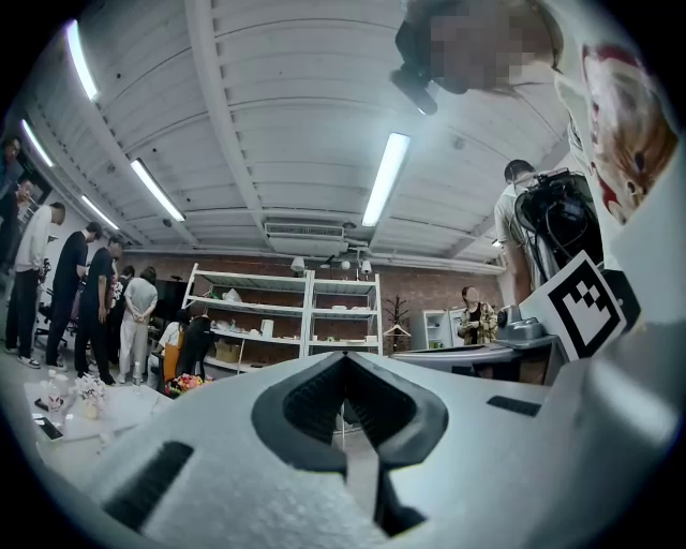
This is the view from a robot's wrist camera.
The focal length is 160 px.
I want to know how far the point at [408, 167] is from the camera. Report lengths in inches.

65.3 inches

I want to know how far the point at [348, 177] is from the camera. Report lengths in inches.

77.8 inches

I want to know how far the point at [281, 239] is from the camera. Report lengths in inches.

107.7 inches

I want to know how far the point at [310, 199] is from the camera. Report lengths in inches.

92.4 inches

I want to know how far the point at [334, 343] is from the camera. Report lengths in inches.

80.5 inches

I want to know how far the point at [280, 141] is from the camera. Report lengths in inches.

58.5 inches

